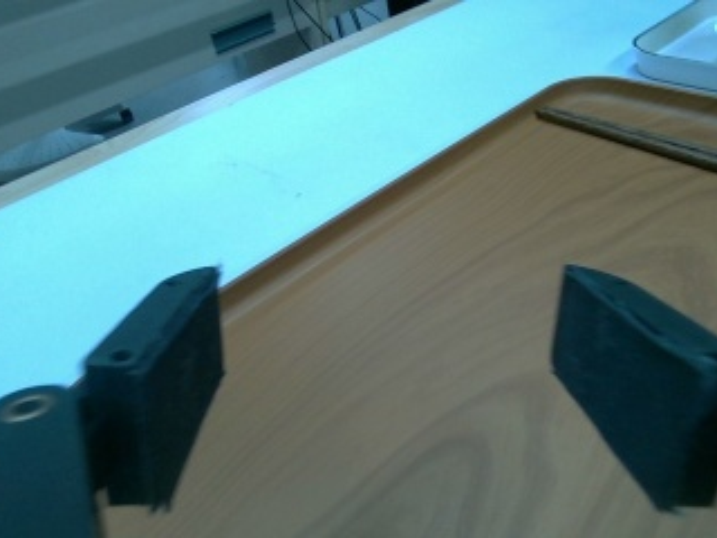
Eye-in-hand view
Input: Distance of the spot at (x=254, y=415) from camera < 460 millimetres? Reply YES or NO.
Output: YES.
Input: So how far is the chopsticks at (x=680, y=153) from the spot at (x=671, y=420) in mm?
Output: Best guess: 245 millimetres.
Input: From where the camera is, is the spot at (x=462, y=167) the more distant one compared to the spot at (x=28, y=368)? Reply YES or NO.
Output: YES.
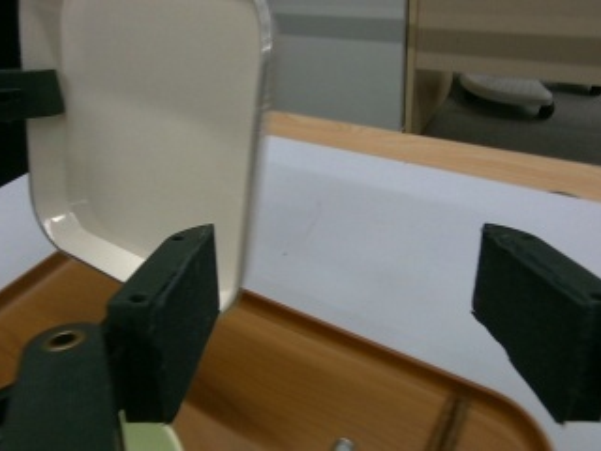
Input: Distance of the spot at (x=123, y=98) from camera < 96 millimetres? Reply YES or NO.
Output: NO.
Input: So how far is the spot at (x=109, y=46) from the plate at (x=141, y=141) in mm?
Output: Best guess: 51 millimetres.
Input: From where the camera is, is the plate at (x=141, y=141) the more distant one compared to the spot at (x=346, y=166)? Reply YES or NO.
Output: NO.
